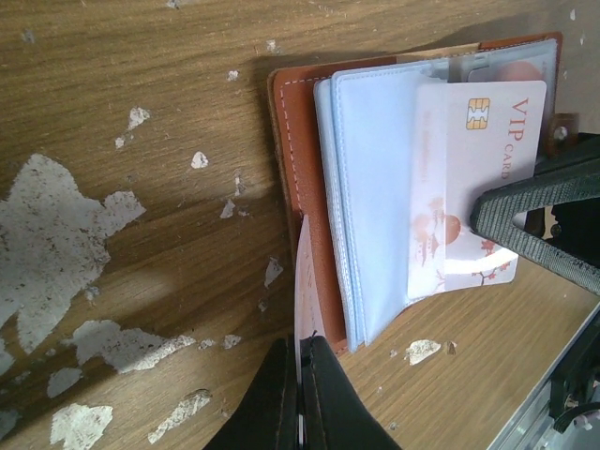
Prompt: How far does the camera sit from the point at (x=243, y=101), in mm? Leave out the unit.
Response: 101

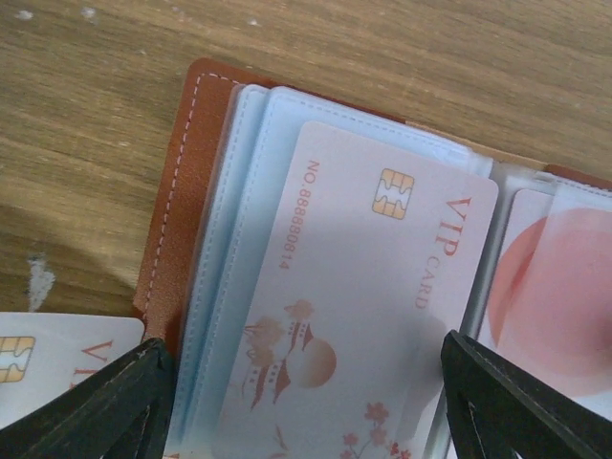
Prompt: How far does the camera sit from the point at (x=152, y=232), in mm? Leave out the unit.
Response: 98

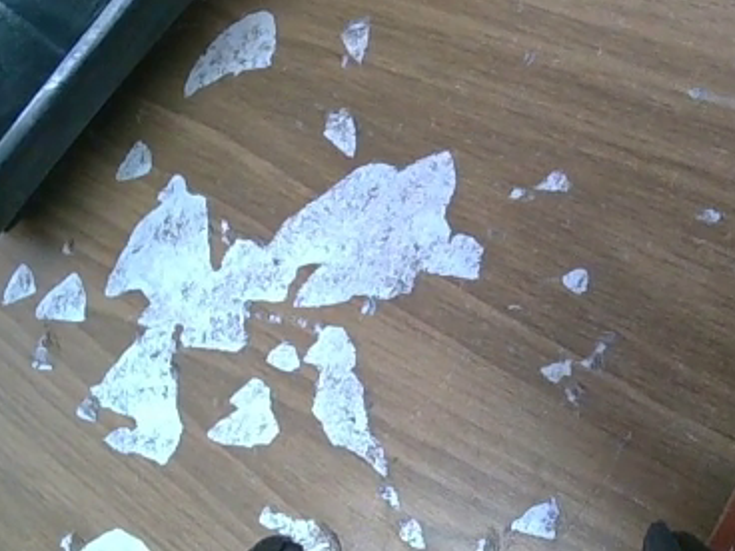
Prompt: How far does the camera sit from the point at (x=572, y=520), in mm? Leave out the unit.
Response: 128

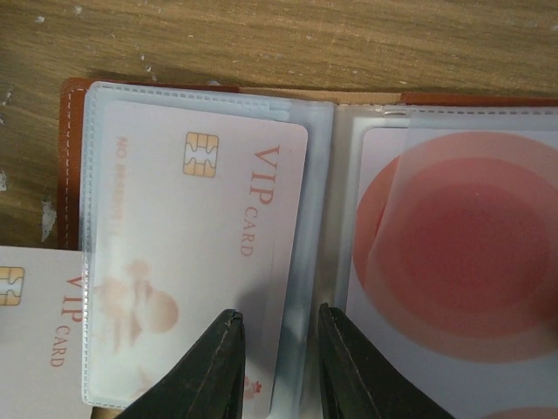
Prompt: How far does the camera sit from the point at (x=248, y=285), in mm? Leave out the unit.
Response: 93

